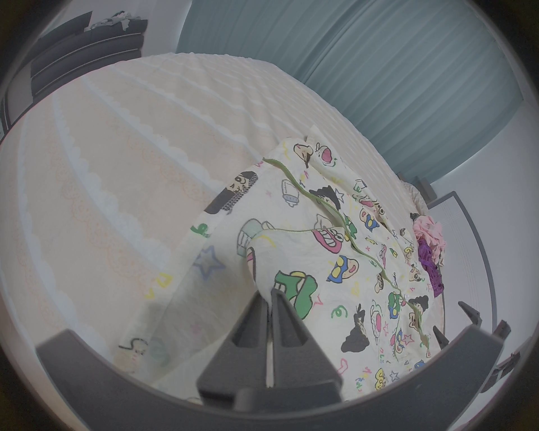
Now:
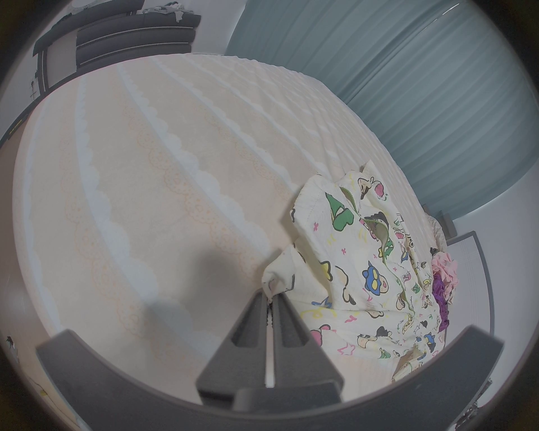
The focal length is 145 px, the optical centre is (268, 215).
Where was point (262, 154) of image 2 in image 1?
[156, 141]
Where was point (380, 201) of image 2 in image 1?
[327, 167]
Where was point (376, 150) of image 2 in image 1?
[335, 122]
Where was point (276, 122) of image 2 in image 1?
[188, 105]
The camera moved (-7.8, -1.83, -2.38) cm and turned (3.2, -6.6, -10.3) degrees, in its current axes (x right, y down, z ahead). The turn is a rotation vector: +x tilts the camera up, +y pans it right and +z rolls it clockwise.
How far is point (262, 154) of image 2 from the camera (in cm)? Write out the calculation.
Match in image 1: (156, 141)
Lens distortion: too large to triangulate
Depth by eye ≈ 15.6 cm
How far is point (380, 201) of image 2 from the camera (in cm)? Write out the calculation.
Match in image 1: (327, 167)
Lens distortion: too large to triangulate
Depth by eye ≈ 22.6 cm
